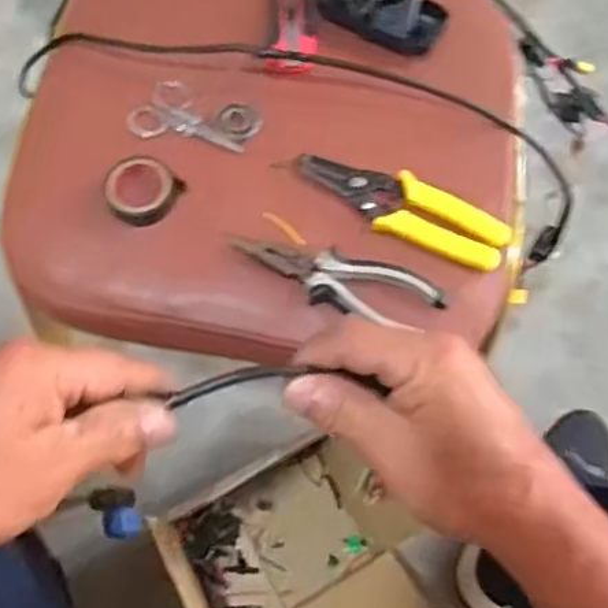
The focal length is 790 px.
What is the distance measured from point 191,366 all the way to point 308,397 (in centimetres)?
54.3

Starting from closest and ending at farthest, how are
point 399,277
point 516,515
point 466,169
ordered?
point 516,515 → point 399,277 → point 466,169

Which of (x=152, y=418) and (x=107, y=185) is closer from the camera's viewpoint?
(x=152, y=418)

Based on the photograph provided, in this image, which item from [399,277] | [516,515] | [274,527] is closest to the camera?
[516,515]

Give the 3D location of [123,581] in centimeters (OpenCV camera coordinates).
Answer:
(-20.0, 30.2, 89.9)

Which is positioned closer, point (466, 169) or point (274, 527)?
point (466, 169)

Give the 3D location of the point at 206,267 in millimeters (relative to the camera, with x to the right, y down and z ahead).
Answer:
(-73, -28, 581)

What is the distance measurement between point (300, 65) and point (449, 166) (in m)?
0.14

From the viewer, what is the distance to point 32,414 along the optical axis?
322mm

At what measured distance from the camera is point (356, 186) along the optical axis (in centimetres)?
58.0

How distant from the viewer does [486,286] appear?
0.57 meters

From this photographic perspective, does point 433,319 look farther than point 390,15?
No

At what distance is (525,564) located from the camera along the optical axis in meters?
0.34

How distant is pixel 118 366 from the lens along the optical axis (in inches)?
13.82

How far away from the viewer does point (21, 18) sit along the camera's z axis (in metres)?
1.15

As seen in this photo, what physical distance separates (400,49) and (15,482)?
46.6cm

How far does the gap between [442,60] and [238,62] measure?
0.17 metres

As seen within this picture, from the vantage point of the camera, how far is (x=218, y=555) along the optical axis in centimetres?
90.6

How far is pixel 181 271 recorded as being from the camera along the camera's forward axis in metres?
0.58

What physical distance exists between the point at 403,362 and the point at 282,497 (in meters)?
0.62

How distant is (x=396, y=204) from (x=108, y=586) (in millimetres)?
569

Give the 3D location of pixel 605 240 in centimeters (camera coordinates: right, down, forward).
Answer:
(39.4, -8.6, 105.4)

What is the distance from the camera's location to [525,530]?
0.34 m
